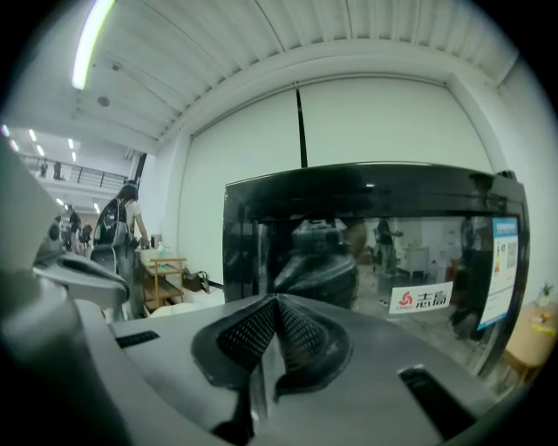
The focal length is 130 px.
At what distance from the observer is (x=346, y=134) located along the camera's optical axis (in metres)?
0.809

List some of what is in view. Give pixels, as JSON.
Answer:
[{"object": "reflective door", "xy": [384, 260]}]

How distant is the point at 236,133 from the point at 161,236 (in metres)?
1.608

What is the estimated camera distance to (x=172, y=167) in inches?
55.51

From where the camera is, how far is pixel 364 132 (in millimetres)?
754

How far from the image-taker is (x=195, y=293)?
1.221 metres

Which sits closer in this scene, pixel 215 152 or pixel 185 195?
pixel 215 152

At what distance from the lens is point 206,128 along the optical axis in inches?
56.63

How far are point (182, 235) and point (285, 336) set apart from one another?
1.902 m

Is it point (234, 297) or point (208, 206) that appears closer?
point (234, 297)

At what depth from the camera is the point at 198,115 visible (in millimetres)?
1268

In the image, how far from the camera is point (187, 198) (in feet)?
4.860

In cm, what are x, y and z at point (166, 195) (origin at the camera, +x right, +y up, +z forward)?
(-149.0, 40.4, 140.1)

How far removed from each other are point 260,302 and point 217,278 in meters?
1.368

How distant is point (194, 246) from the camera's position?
4.559ft

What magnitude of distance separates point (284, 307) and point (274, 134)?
4.198 feet

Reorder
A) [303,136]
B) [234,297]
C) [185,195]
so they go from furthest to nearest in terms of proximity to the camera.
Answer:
[185,195]
[303,136]
[234,297]

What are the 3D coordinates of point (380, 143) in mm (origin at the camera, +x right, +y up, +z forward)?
(720, 589, 706)
